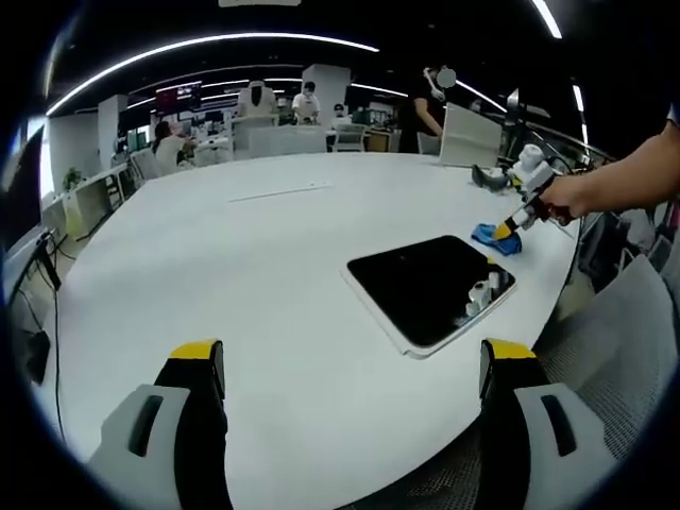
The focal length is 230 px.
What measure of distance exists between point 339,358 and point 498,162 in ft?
6.604

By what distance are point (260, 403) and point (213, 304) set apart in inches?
5.69

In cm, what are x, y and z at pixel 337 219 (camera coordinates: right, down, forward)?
(-2.3, -7.6, 44.9)

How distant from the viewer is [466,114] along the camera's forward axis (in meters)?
1.036

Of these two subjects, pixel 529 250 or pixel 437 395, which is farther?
pixel 529 250

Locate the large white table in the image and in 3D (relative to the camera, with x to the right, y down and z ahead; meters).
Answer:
(234, 276), at (-0.161, 0.028, 0.286)

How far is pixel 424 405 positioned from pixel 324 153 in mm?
1226

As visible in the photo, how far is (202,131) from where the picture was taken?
2.926 m

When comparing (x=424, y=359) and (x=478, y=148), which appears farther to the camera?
(x=478, y=148)

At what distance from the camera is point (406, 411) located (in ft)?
0.505

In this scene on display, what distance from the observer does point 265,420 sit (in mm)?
140

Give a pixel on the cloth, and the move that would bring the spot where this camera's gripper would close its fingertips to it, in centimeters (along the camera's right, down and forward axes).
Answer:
(509, 245), offset (32.1, -7.3, 23.9)

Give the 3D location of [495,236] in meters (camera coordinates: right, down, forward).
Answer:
(0.292, -0.041, 0.379)

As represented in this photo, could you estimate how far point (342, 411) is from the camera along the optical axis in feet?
0.507

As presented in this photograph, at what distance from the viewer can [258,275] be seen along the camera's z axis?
0.293 m

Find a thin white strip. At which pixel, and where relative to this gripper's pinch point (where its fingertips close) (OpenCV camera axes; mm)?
[283,192], offset (-176, -225, 455)

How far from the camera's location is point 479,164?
1.328 m

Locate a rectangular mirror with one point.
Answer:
[429,285]

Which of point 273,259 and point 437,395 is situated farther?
point 273,259

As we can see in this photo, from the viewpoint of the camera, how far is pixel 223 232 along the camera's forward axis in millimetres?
390

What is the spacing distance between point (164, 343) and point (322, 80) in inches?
199.70
